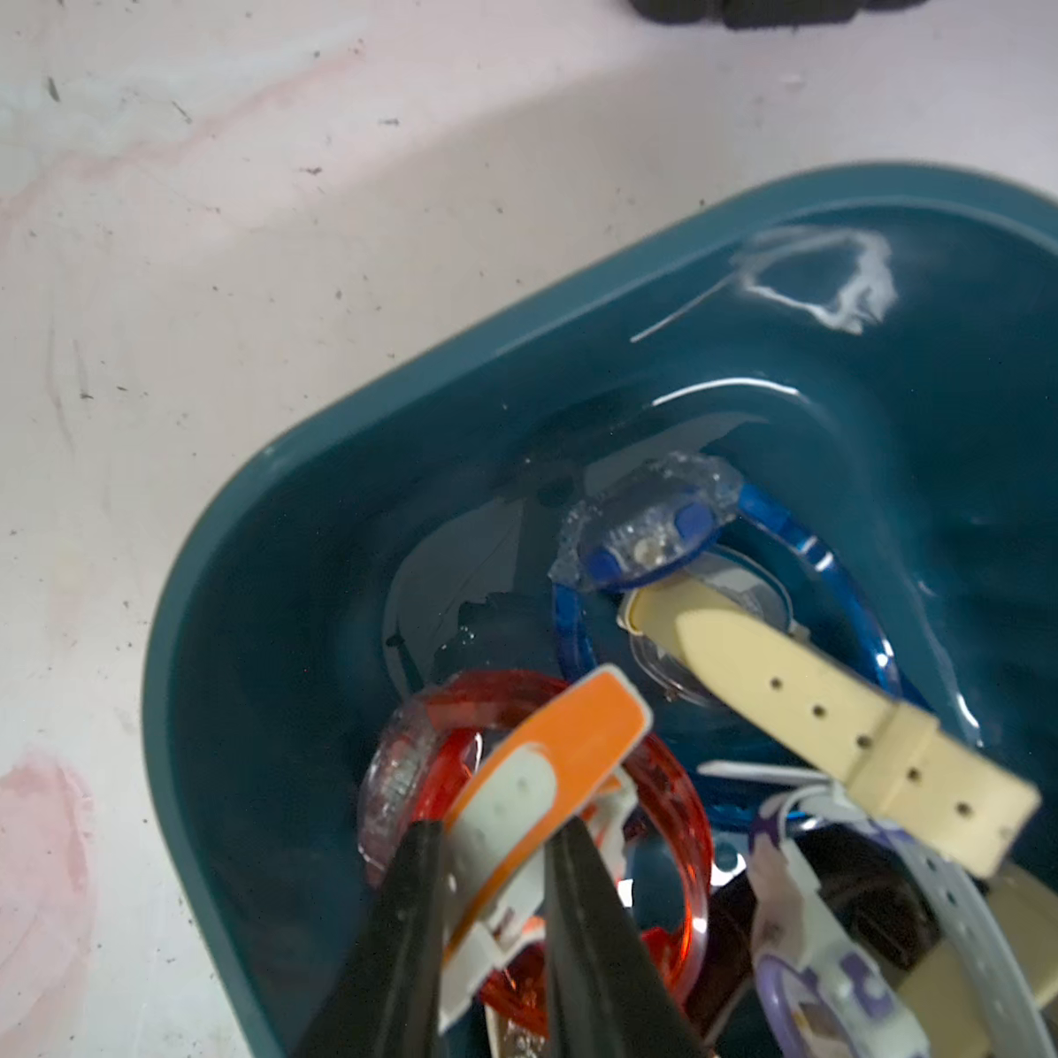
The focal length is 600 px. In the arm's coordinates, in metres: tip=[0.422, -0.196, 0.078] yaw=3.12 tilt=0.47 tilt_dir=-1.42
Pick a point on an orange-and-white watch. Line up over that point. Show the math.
Orange-and-white watch: at (541, 763)
Where the gripper would land: (495, 853)
Gap right in the image ≈ 0.008 m
Gap up in the image ≈ 0.017 m
Image right, in the arm's axes = (cos(yaw), sin(yaw)) = (cos(3.12), sin(3.12)) = (-1.000, 0.022)
Image up, in the arm's axes = (-sin(yaw), cos(yaw)) = (-0.022, -1.000)
Move = gap right * image right + gap up * image up = 0.008 * (-1.000, 0.022) + 0.017 * (-0.022, -1.000) = (-0.008, -0.017) m
Target = tip + move = (0.422, -0.196) + (-0.008, -0.017) = (0.414, -0.213) m
Distance to move = sqrt((-0.008)^2 + (-0.017)^2) = 0.019 m
Lined up before the move (within 0.02 m)? 0.019 < 0.02, so yes
